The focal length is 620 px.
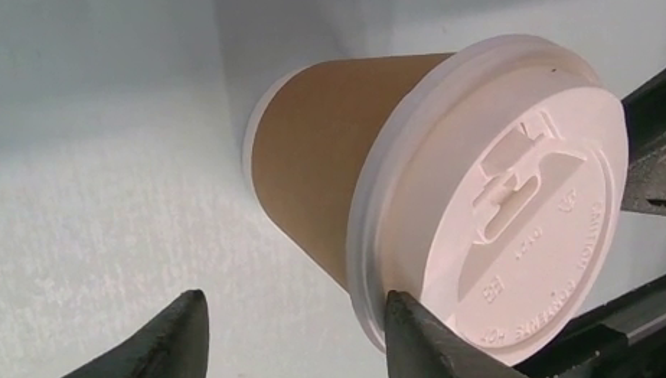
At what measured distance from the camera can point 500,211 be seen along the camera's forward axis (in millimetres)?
146

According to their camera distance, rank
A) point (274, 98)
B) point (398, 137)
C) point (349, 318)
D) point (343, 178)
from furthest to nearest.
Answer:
point (349, 318) > point (274, 98) > point (343, 178) > point (398, 137)

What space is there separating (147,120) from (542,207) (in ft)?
0.402

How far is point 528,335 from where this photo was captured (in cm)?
16.8

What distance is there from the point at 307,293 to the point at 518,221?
123mm

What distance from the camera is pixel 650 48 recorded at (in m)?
0.342

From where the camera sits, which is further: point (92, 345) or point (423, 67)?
point (92, 345)

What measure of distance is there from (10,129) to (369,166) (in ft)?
0.353

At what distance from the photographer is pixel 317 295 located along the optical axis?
258 mm

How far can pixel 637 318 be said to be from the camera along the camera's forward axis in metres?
0.417

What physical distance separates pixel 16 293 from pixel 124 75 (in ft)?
0.251

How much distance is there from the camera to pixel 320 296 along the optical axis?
259 millimetres

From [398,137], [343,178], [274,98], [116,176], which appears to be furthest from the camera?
[274,98]

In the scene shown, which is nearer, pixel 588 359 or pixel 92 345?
pixel 92 345

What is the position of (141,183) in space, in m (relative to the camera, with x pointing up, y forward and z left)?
(0.002, 0.203, 0.063)

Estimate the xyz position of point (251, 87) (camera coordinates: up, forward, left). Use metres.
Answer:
(0.035, 0.216, 0.029)

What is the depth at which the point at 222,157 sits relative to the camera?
0.217 m

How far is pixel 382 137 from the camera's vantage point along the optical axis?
0.144 m

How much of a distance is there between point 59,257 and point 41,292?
13 mm

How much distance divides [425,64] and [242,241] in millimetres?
99

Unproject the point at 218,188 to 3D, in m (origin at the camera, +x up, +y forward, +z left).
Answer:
(0.000, 0.219, 0.041)

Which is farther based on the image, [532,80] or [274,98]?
[274,98]

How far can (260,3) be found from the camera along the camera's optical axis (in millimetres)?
211
